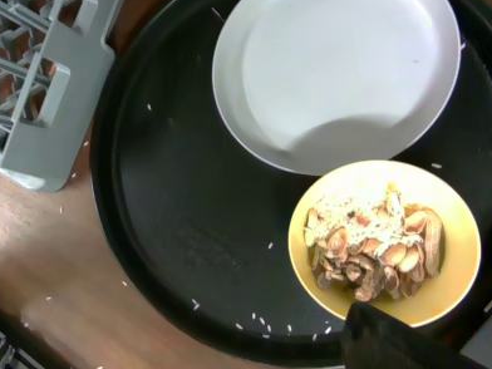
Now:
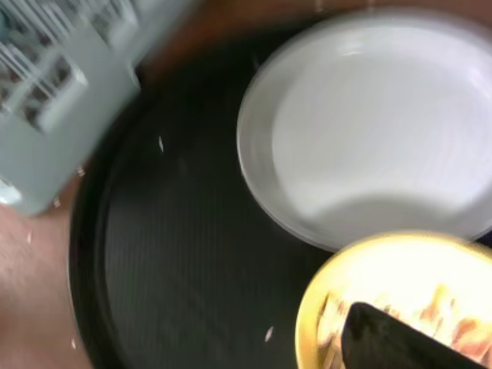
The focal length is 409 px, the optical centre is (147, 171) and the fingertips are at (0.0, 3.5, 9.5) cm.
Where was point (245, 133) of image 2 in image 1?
[219, 85]
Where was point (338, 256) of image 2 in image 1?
[314, 183]
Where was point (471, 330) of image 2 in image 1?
[413, 213]
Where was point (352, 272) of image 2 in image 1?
[325, 191]
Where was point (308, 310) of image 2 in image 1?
[296, 226]
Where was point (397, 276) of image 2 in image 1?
[358, 186]
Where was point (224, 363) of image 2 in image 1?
[240, 271]
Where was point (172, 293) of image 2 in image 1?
[190, 228]
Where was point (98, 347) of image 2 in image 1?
[145, 282]
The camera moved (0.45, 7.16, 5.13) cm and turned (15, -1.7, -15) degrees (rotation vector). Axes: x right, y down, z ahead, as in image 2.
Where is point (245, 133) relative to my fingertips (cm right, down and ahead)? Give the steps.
In image 1: (219, 85)
Lens distortion: small
Corrected for the turn = (219, 85) rotated by (-15, 1.7, 15) degrees = (236, 215)
Disparity in y = 215 - 133 = 82 px
Pixels from centre = 215 - 171 = 44 px
Depth = (focal length · move down - pixels from centre · move ahead) / disparity = (409 · 7.16 - 44 · 5.13) / 82 = (2928.44 - 225.72) / 82 = 2702.72 / 82 = 33.0 cm
Right of the camera = (x - centre x) · depth / focal length = (245 - 147) · 33.0 / 409 = 7.9 cm
Down from the camera = (y - centre y) · depth / focal length = (133 - 171) · 33.0 / 409 = -3.1 cm
Offset = (right, down, depth) - fingertips = (7.9, -3.1, 33.0) - (0.0, 3.5, 9.5) = (7.9, -6.6, 23.5) cm
Between the fingers? no
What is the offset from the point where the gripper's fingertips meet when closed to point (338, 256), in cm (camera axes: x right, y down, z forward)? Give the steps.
In image 1: (314, 183)
Lens distortion: small
Corrected for the turn = (314, 183) rotated by (-15, 1.7, 15) degrees = (314, 342)
Disparity in y = 342 - 256 = 86 px
Pixels from centre = 342 - 171 = 171 px
Depth = (focal length · move down - pixels from centre · move ahead) / disparity = (409 · 7.16 - 171 · 5.13) / 86 = (2928.44 - 877.23) / 86 = 2051.21 / 86 = 23.9 cm
Right of the camera = (x - centre x) · depth / focal length = (338 - 147) · 23.9 / 409 = 11.2 cm
Down from the camera = (y - centre y) · depth / focal length = (256 - 171) · 23.9 / 409 = 5.0 cm
Offset = (right, down, depth) - fingertips = (11.2, 5.0, 23.9) - (0.0, 3.5, 9.5) = (11.2, 1.5, 14.4) cm
Between the fingers? no
